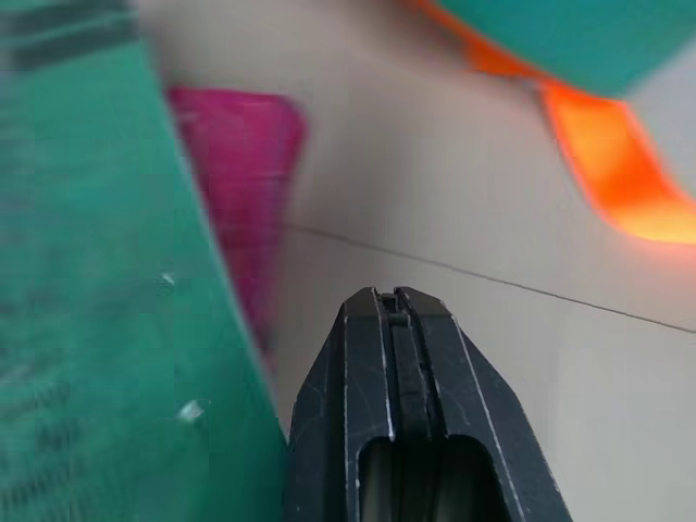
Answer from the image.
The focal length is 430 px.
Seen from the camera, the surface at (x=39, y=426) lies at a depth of 3.1 inches.
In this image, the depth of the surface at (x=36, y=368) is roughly 3.3 inches.
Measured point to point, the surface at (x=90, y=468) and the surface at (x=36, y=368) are 0.9 inches apart.
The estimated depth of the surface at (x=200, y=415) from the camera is 3.1 inches.
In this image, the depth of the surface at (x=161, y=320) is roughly 3.4 inches.
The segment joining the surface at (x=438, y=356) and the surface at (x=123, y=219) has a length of 2.9 inches.
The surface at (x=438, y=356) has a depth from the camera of 2.6 inches.
